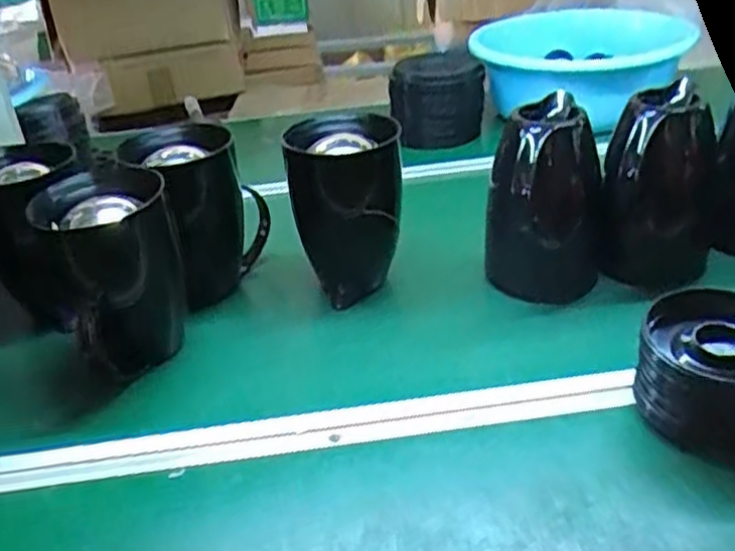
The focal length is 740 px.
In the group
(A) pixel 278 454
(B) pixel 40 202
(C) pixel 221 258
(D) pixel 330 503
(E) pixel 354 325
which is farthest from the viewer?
(C) pixel 221 258

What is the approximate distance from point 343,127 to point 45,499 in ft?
1.69

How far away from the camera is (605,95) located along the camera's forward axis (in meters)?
1.25

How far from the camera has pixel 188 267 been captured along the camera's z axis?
3.403 feet

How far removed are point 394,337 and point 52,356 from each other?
382 mm

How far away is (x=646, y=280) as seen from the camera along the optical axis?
2.879ft

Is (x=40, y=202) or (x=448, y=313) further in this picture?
(x=448, y=313)

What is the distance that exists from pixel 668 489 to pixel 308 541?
0.952 feet

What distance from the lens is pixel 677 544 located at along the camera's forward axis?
1.809 ft

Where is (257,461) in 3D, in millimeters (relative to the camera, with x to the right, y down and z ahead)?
(-97, 163, 653)

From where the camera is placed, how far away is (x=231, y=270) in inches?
41.80

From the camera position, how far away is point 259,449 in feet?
2.18

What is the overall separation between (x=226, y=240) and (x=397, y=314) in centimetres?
28.7

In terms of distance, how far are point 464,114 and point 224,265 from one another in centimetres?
53.4

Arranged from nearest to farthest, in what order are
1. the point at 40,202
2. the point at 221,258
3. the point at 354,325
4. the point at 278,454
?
the point at 278,454 → the point at 40,202 → the point at 354,325 → the point at 221,258

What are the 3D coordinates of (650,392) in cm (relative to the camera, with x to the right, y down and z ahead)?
(25.6, 10.6, 67.0)

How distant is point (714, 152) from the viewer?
85.1 cm

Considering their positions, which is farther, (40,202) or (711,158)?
(711,158)

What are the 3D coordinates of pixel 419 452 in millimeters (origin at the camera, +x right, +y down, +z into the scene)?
(45, 154, 643)

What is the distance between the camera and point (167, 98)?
240.0cm

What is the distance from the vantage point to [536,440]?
0.65m

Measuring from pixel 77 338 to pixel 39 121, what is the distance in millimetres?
525
